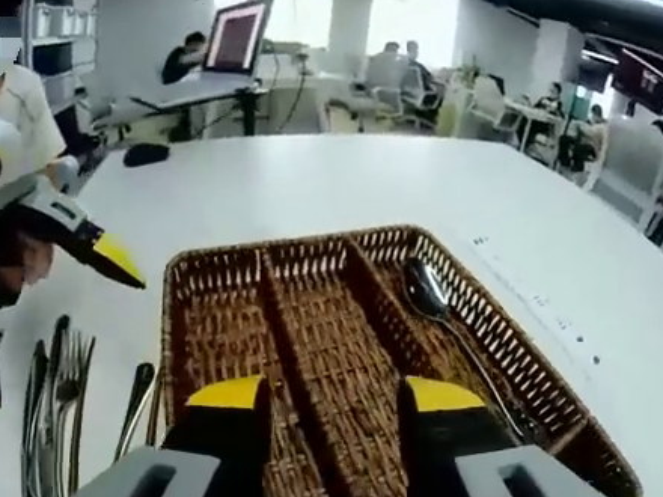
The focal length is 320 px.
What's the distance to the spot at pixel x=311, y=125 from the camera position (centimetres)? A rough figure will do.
238 cm
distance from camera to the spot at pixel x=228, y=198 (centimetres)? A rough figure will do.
46 cm
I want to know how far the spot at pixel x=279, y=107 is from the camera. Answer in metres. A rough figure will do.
2.22 m
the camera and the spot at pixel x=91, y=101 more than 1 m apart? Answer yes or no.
yes
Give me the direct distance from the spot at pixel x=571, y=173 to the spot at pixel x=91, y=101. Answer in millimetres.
5124 mm
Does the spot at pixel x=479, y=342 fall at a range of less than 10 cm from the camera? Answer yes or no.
no
